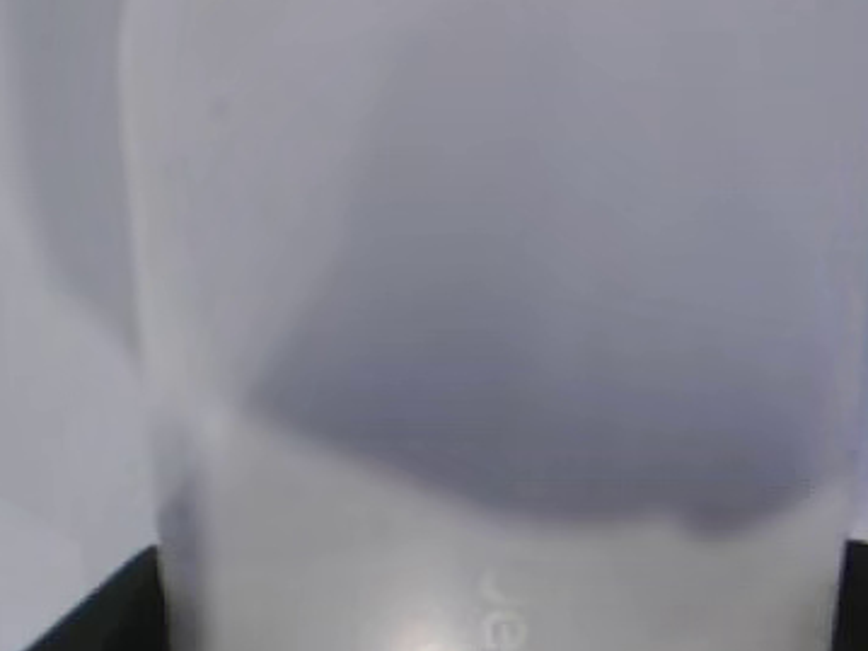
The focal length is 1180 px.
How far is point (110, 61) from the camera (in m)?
0.12
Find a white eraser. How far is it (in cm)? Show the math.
Pixel: (501, 315)
Opposite edges: (155, 428), (854, 428)
Span in pixels = 854 - 155 = 699 px
Actual span: about 5.9 cm
Distance = focal length * actual span / span in pixels = 1180 * 5.9 / 699 = 10.0 cm
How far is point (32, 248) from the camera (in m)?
0.13
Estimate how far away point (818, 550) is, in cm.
10.5
